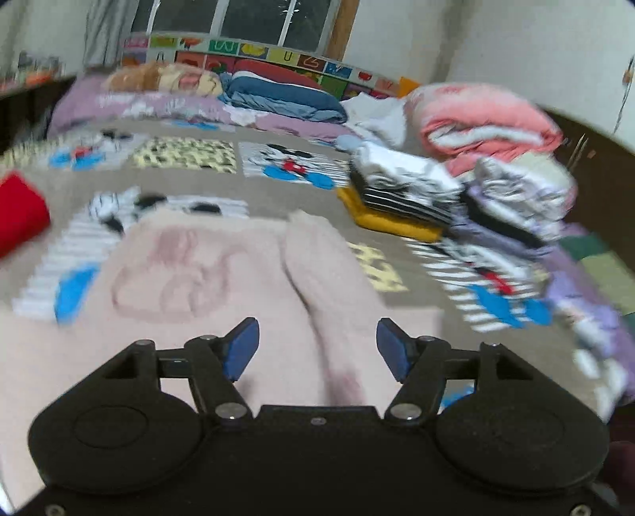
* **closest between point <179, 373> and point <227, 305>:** Point <179, 373>.
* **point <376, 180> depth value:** 498mm.
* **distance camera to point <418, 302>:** 400mm.
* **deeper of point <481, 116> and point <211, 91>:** Point <211, 91>.
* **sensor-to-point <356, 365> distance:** 250mm.
